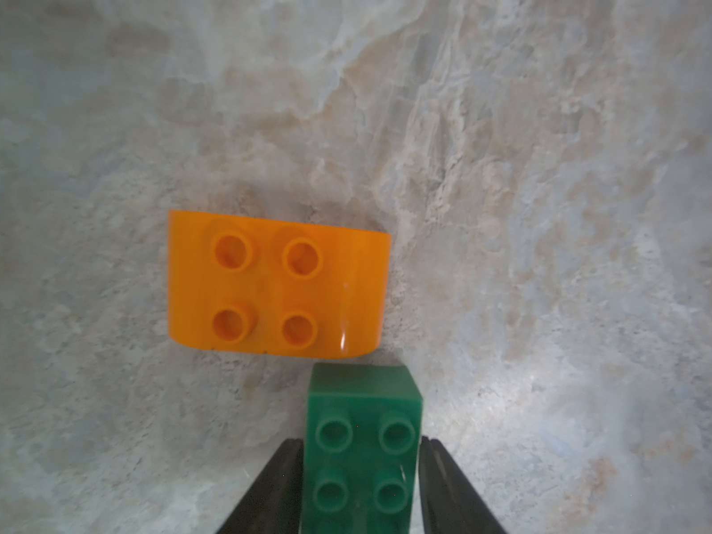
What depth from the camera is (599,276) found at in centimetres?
9.2

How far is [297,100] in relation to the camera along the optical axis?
0.082 m

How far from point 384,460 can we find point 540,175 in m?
0.088

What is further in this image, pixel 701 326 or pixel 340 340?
pixel 701 326

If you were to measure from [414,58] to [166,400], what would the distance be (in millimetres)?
117

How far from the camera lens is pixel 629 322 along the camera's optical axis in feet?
0.313

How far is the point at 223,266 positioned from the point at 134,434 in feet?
0.218

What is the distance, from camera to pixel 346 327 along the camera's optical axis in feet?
0.245

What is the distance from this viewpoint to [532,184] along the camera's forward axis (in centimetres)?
8.8

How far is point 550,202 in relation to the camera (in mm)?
89

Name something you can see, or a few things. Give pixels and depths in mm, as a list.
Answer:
- dark green brick (363,416): 75 mm
- rounded orange brick (275,282): 70 mm

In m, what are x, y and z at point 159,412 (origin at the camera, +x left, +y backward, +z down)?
(0.060, -0.092, 0.042)

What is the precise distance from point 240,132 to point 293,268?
0.039 meters

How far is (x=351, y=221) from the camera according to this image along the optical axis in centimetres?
8.8

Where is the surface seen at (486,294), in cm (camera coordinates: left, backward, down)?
(-4.1, -9.2, 0.8)

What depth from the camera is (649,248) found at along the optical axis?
9.2 centimetres
